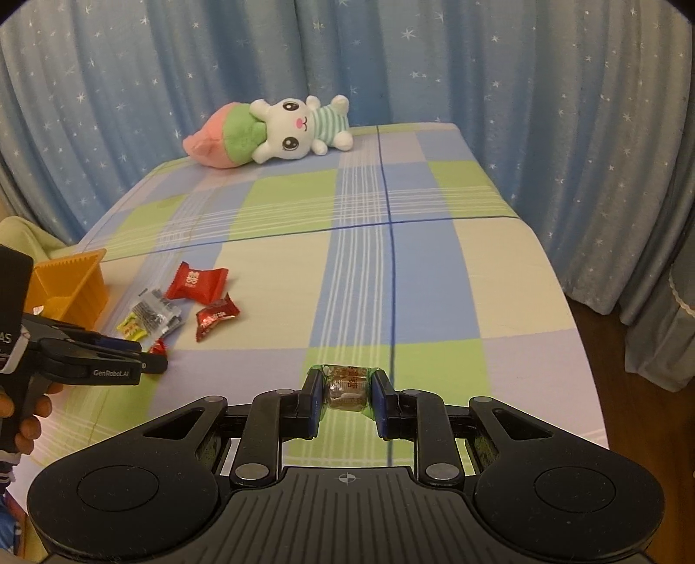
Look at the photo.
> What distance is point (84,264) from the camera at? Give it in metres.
0.355 metres.
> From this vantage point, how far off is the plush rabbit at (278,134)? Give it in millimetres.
524 millimetres.
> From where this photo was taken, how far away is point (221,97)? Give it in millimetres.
695 millimetres.
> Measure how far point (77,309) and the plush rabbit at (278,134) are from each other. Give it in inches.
17.2 inches.
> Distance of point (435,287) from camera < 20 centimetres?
No.
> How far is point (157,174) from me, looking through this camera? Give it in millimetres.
701 millimetres.
